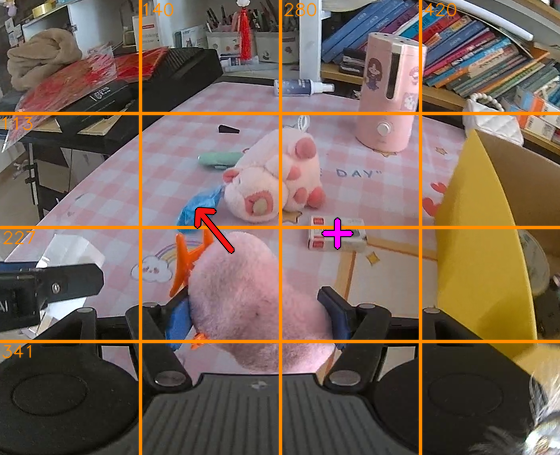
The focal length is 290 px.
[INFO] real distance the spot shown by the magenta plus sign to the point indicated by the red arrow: 13.4 cm
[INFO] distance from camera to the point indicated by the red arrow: 27.6 cm
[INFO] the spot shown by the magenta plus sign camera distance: 27.8 cm
